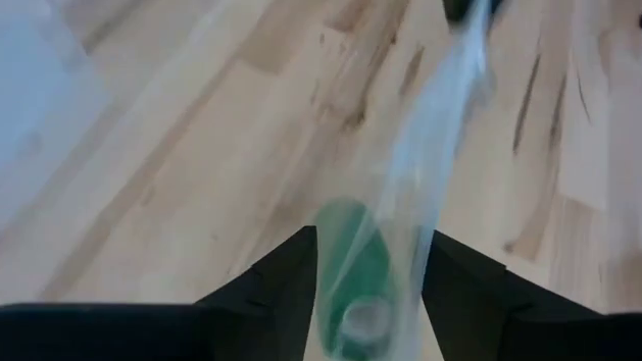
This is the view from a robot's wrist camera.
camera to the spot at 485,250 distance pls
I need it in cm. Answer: The spot at 485,250 sits about 25 centimeters away.
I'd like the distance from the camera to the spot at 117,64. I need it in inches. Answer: Maybe 11 inches.
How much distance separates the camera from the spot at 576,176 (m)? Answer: Maybe 0.29 meters.
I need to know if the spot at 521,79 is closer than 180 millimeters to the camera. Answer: no
